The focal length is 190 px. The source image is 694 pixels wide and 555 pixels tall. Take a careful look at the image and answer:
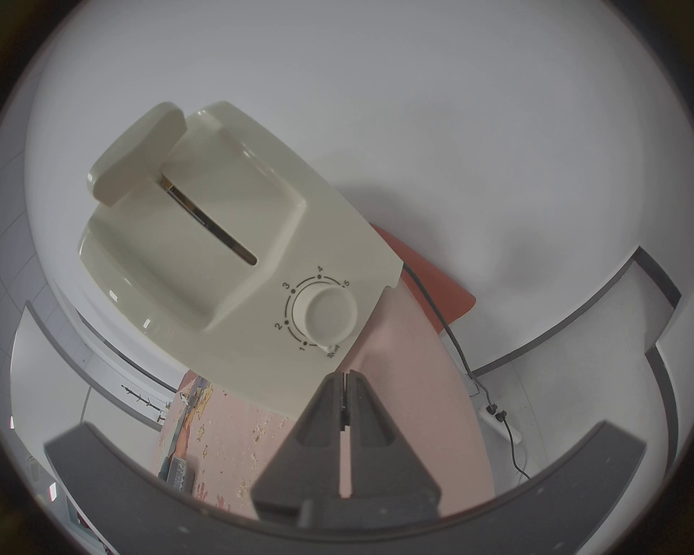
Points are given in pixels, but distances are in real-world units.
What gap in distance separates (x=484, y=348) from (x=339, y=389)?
586 mm

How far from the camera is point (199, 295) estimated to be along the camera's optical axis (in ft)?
0.240

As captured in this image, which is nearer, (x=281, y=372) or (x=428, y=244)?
(x=281, y=372)

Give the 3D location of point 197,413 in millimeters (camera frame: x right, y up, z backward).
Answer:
(-287, -263, -250)

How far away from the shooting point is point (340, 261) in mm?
101

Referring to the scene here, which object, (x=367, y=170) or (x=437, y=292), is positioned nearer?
(x=367, y=170)

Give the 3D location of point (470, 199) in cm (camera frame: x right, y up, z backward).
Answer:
(17.5, 11.1, -22.5)

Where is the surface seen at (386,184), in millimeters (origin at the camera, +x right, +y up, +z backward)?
(52, 121, -227)

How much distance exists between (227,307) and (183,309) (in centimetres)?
2.1

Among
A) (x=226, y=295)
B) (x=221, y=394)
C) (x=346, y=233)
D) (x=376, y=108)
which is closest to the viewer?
(x=226, y=295)

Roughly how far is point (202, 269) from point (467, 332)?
516 mm

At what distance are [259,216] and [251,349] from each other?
0.064 m

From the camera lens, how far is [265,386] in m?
0.084

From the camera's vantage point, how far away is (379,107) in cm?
16.7

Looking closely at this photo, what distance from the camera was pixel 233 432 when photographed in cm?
13.2

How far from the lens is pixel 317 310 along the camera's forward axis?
0.269ft

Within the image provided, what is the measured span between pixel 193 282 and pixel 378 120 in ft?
0.784

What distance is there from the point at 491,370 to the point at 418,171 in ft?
2.531

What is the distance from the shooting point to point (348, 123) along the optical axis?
182 mm

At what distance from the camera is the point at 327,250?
9.7 cm

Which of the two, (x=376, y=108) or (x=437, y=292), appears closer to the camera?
(x=376, y=108)

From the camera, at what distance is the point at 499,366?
1.826 ft

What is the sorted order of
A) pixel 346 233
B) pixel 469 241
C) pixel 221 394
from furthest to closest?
pixel 469 241, pixel 221 394, pixel 346 233
